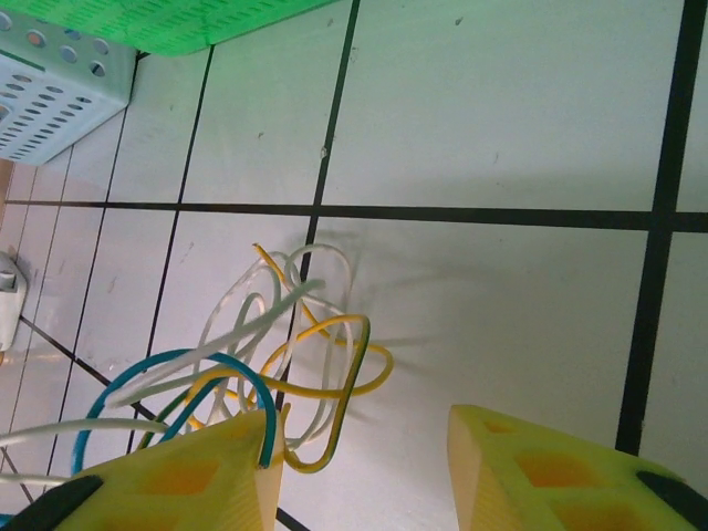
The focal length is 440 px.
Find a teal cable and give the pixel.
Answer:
(160, 358)

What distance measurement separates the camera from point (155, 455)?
0.233ft

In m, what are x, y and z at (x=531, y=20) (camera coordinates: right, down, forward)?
(0.045, -0.064, 0.110)

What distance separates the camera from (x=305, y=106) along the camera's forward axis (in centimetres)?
16.4

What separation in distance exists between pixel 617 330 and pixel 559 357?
0.042ft

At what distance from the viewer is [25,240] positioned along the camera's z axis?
400mm

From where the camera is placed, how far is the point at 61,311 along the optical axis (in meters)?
0.307

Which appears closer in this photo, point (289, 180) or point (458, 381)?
point (458, 381)

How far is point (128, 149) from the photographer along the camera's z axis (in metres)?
0.271

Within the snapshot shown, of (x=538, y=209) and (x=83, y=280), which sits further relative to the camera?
(x=83, y=280)

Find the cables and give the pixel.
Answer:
[290, 337]

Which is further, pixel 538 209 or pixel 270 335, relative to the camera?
pixel 270 335

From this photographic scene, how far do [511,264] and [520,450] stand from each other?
0.152 feet

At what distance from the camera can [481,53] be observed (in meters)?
0.118

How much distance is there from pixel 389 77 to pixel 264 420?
0.358 ft

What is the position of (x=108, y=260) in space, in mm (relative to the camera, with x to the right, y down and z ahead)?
(-149, -6, 264)

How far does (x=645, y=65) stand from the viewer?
92 millimetres

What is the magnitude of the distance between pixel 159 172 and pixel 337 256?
5.80 inches

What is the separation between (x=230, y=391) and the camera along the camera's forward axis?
16.3 centimetres
